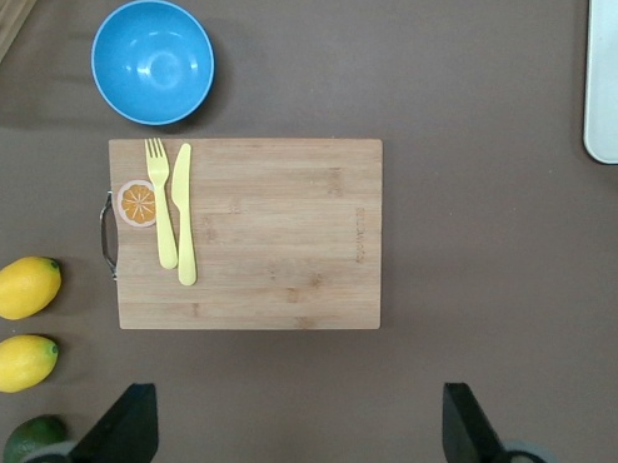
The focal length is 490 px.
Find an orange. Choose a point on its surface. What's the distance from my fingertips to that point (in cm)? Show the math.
Where the fingertips would meet: at (301, 393), depth ≈ 16.4 cm
Orange: at (136, 198), depth ≈ 58.2 cm
Forward = object depth - fingertip depth = 58.2 - 16.4 = 41.8 cm
Right of the fingertips ≈ -22.4 cm
Down from the fingertips ≈ -7.7 cm
Distance = sqrt(forward^2 + right^2 + down^2) = sqrt(41.8^2 + (-22.4)^2 + (-7.7)^2) = 48.0 cm
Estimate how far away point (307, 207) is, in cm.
59.0
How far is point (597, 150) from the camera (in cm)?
59.6
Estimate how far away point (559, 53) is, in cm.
58.3
